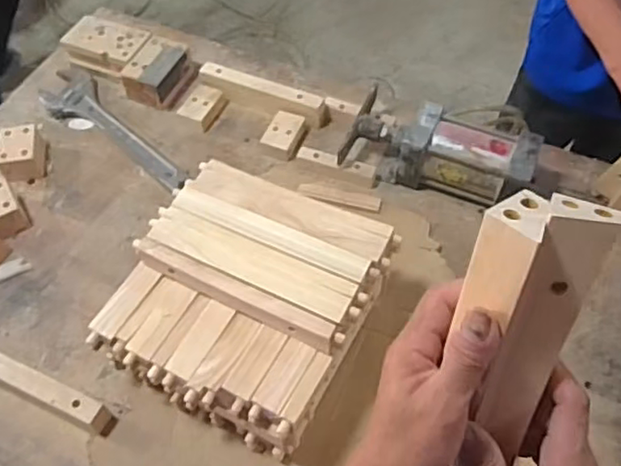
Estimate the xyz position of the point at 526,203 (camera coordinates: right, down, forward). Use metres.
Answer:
(0.124, -0.017, 0.357)

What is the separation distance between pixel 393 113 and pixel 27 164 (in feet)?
1.955

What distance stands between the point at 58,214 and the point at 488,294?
0.763 metres

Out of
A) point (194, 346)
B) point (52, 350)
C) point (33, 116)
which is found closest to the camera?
point (194, 346)

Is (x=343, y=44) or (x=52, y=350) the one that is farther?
(x=343, y=44)

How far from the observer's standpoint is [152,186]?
0.957 m

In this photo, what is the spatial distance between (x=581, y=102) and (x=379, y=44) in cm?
147.2

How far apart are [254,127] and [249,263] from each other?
0.408 metres

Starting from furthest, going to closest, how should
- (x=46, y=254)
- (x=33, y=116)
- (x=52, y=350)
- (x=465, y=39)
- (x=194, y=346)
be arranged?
(x=465, y=39)
(x=33, y=116)
(x=46, y=254)
(x=52, y=350)
(x=194, y=346)

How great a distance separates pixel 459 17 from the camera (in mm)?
2383

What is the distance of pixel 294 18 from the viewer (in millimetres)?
2472

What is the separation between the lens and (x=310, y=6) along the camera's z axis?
2.512 metres

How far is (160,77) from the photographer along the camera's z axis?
1.024 metres

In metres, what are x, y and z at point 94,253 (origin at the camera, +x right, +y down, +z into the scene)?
(-0.309, 0.030, 0.889)

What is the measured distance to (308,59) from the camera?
235.1 centimetres

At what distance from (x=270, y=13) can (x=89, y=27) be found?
1.489 m

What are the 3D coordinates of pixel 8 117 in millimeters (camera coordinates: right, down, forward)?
(-514, -196, 1055)

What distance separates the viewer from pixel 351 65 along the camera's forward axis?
233.8 cm

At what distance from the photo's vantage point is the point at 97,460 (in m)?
0.726

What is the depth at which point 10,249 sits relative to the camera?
0.891m

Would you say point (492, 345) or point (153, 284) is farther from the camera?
point (153, 284)

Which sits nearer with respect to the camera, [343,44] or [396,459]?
[396,459]

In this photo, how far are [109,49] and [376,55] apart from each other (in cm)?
148.7
